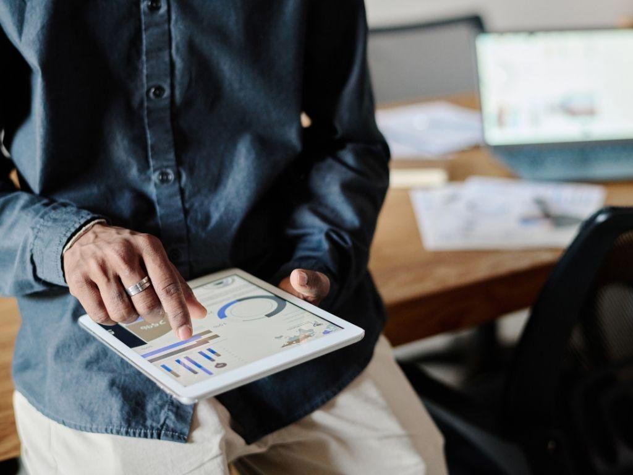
sensor-to-office chair near (423, 59) distance: 241.5 cm.
the shirt cuff near (56, 239)-to-spot at (290, 87) depth gap: 15.8 cm.
depth order the spot at (192, 90) vs the spot at (520, 59) - farther: The spot at (520, 59).
the shirt cuff near (56, 239) to the white tablet near (229, 337) dist: 18.8 cm.
the office chair near (423, 59) to the spot at (290, 87) straight line: 126.1 cm.
the spot at (148, 4) depth estimate: 110.4 cm.
direct distance the spot at (192, 90)–the spot at (520, 59): 83.6 cm.
camera depth of the white tablet near (229, 337): 102.4 cm.
